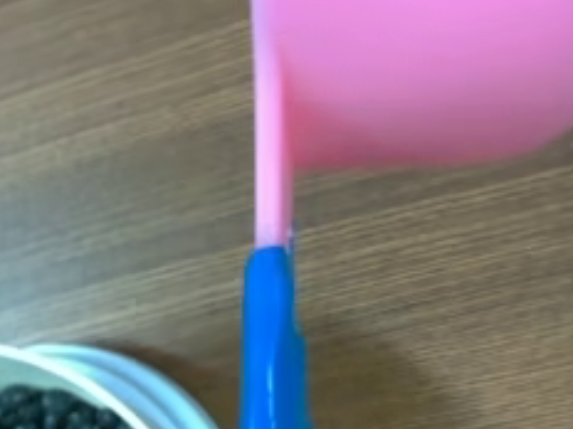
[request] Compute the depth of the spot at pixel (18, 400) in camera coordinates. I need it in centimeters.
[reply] I'd say 25.7 cm.
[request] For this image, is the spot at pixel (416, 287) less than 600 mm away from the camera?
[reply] yes
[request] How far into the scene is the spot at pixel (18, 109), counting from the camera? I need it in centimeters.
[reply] Around 34.7 cm.
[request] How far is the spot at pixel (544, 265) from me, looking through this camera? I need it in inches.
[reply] It's roughly 11.3 in from the lens.
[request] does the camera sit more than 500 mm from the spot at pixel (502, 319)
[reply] no
